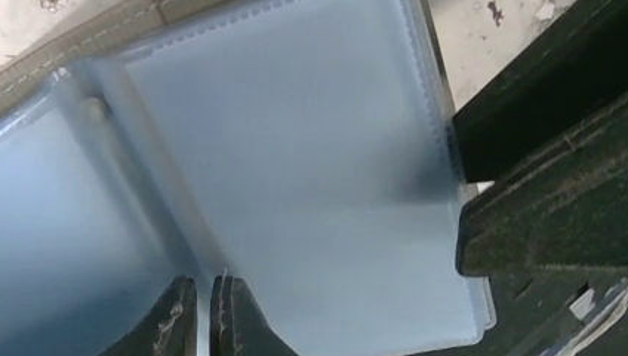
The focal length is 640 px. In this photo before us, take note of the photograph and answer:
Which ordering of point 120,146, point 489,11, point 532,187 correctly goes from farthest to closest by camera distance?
point 489,11
point 120,146
point 532,187

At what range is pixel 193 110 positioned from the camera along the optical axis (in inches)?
5.10

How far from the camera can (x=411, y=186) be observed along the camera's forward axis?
0.139m

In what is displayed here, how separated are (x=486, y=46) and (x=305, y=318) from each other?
108 millimetres

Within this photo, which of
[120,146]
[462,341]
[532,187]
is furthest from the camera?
[462,341]

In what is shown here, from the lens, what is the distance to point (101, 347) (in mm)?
139

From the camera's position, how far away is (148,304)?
143 millimetres

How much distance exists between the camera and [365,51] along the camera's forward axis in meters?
0.127

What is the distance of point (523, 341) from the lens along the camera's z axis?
10.93 inches

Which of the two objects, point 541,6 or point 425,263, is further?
point 541,6

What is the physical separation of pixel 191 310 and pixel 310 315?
39mm

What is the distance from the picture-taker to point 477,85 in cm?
21.3

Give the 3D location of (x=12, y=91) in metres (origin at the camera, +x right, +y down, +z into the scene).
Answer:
(-0.060, -0.017, 0.123)

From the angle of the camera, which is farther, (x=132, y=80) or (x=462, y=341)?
(x=462, y=341)

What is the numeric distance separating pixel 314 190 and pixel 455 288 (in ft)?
0.137

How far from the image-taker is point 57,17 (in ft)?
0.410

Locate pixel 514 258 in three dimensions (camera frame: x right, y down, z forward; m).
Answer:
(0.034, 0.014, 0.116)

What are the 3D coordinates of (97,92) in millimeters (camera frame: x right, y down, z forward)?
(-46, -18, 131)

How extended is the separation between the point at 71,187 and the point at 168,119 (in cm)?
2.5

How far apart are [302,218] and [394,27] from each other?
4.4 centimetres

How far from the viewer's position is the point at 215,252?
14.3 cm

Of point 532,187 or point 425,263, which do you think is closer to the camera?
point 532,187
